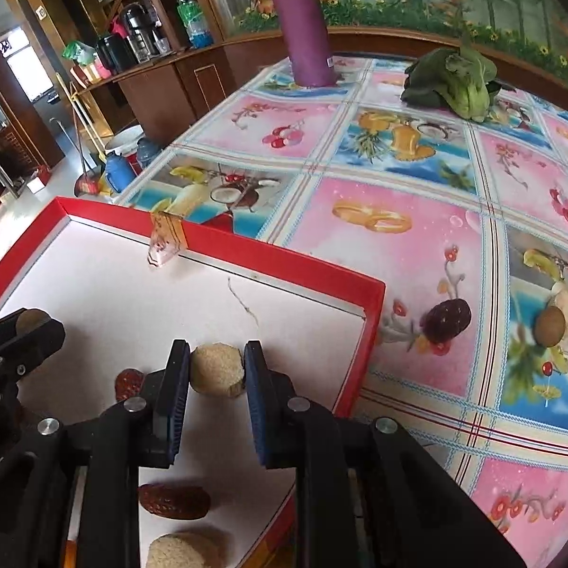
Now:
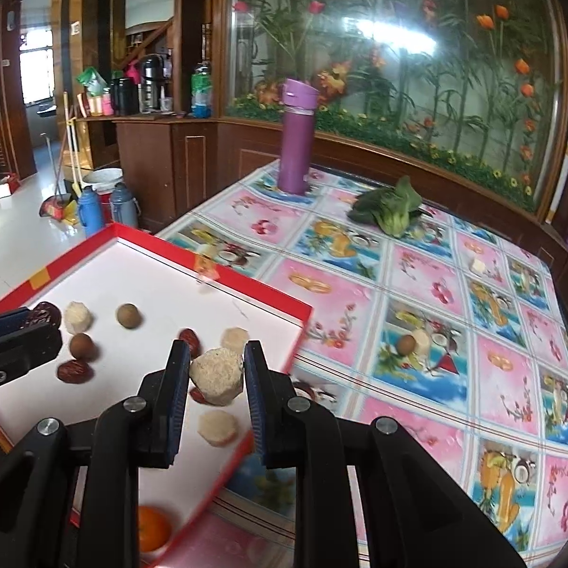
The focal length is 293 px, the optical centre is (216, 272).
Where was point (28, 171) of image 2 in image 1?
[57, 158]
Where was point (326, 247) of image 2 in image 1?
[385, 147]
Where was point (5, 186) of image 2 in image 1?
[37, 180]
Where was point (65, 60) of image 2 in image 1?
[45, 46]
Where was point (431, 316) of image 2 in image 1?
[566, 254]
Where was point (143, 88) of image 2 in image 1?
[133, 39]
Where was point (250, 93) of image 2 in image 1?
[248, 6]
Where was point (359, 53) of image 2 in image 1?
out of view
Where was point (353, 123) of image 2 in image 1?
[372, 10]
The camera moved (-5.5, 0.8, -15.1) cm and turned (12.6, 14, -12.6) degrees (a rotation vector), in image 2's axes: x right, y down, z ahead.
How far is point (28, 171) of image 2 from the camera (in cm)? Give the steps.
In image 1: (57, 158)
Lens distortion: too large to triangulate
Depth by eye ≈ 291.9 cm
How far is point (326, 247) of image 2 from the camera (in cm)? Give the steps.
In image 1: (385, 147)
Lens distortion: too large to triangulate
Depth by eye ≈ 39.9 cm
